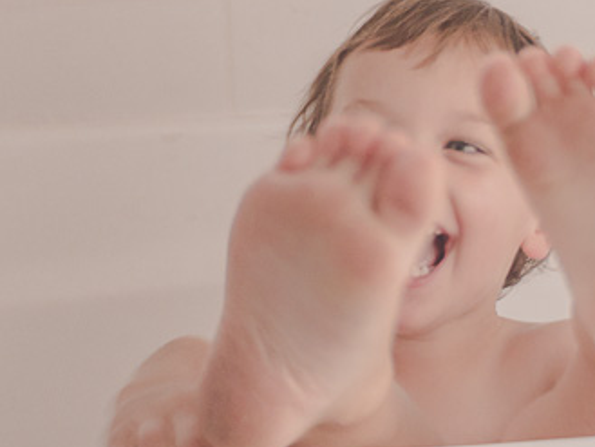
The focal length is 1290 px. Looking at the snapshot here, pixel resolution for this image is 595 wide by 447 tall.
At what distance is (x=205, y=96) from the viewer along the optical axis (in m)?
1.37

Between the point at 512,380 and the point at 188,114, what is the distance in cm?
62

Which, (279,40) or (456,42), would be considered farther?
(279,40)

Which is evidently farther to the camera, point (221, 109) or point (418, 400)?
point (221, 109)

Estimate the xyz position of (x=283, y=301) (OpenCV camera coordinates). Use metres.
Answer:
(-0.01, 0.03, 0.54)

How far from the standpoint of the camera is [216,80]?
1371mm

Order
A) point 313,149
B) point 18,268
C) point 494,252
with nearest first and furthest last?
point 313,149, point 494,252, point 18,268

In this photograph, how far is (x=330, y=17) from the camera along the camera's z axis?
4.42 feet

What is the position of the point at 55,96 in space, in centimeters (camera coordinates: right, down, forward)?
(-25, -13, 138)

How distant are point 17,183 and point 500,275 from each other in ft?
1.77

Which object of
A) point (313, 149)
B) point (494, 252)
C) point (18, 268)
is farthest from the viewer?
point (18, 268)

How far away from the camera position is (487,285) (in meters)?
0.88

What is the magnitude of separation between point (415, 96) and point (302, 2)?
54 cm

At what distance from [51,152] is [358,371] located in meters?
0.74

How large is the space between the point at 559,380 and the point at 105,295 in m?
0.57

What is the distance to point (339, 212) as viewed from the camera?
1.71 feet

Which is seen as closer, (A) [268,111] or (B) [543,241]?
(B) [543,241]

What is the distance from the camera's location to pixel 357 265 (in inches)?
20.6

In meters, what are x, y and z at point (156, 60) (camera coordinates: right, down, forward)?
(-0.14, -0.17, 1.37)

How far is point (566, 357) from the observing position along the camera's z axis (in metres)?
0.85

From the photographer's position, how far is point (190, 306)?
4.04ft

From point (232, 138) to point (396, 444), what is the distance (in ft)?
2.08

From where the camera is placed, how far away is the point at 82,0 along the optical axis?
1.36 meters
